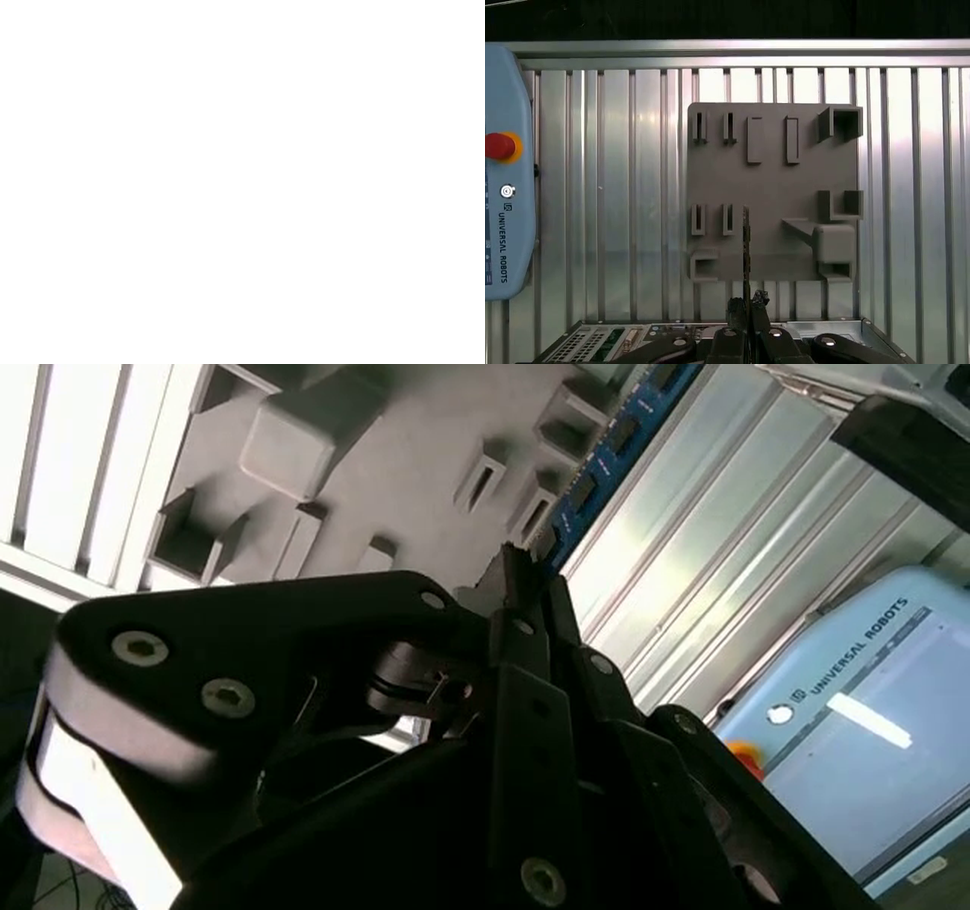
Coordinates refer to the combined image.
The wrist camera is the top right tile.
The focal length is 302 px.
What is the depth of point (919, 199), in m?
0.373
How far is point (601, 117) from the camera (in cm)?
37.1
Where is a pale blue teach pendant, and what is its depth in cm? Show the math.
Location: (508, 174)
Edge pixels: (510, 52), (510, 298)
Apparent span = 298 − 52 = 246 px
True span ≈ 28.2 cm
Distance from the camera = focal length × true span / apparent span = 302 × 28.2 / 246 = 34.6 cm
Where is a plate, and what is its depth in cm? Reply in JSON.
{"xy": [788, 183], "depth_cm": 36.5}
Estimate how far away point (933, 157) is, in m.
0.375
